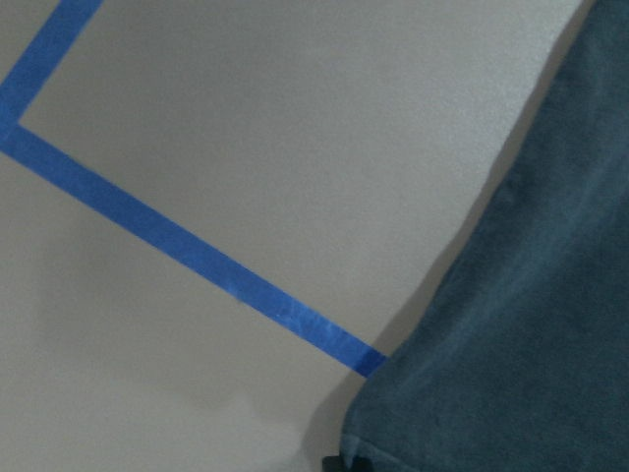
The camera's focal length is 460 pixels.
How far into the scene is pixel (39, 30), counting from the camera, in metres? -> 0.141 metres
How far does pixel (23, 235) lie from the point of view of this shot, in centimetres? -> 14.3 centimetres
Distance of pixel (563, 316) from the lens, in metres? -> 0.173 metres
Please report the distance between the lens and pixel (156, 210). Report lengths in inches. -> 5.8 inches
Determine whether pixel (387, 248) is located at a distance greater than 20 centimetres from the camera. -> No
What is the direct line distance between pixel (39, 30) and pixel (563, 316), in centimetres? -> 20.5 centimetres
